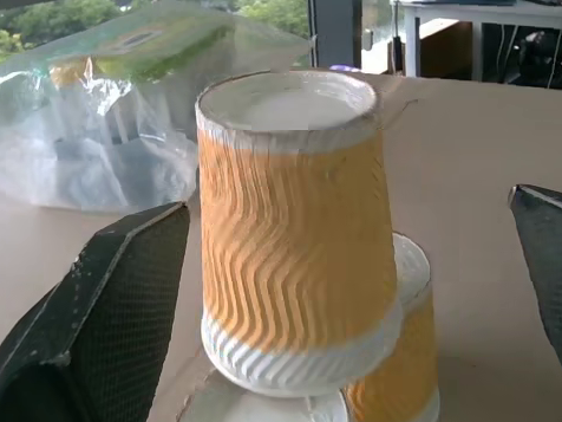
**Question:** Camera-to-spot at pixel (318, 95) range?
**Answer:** 14.0 cm

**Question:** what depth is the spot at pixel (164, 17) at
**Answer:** 48.4 cm

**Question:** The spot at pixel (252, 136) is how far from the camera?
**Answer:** 11.4 cm

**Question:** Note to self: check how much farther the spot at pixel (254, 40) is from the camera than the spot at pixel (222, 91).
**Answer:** 38.3 cm

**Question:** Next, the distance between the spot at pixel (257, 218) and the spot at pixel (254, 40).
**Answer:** 44.2 cm

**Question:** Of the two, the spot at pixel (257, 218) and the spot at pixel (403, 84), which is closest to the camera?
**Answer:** the spot at pixel (257, 218)

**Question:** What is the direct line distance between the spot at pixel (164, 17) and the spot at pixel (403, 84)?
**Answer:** 31.6 cm

